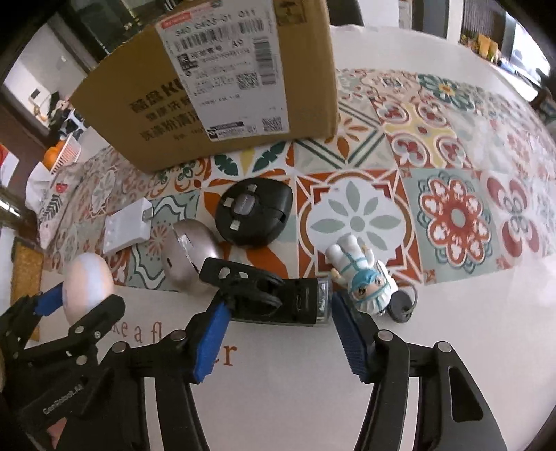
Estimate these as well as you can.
**Question:** Say whether the point at (427, 267) sits closer to the lens than the point at (330, 112) does.
**Answer:** yep

**Question:** For this image, is the point at (215, 248) less than 10 cm away from the camera?
**Answer:** nope

**Question:** Please determine how far apart the point at (271, 215) and the point at (101, 287) are. No need to be exact.
**Answer:** 13 cm

**Question:** how far away is the point at (397, 186) from the point at (215, 248)
No need to be exact.
**Answer:** 15 cm

**Question:** How far is the point at (271, 215) from me, looking through this camera? No need to be exact.
**Answer:** 14 cm

